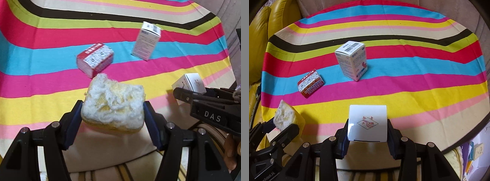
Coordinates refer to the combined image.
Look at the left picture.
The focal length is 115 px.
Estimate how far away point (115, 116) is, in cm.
9.9
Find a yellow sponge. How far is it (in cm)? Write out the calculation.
Position in the image: (114, 105)
Edges: (86, 94), (144, 113)
Apparent size = √((144 − 86)² + (113 − 94)²) = 61 px
True size ≈ 5.9 cm
Distance = focal length × true size ÷ apparent size = 115 × 5.9 ÷ 61 = 11.1 cm
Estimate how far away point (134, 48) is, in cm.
22.2
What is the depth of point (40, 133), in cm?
6.7
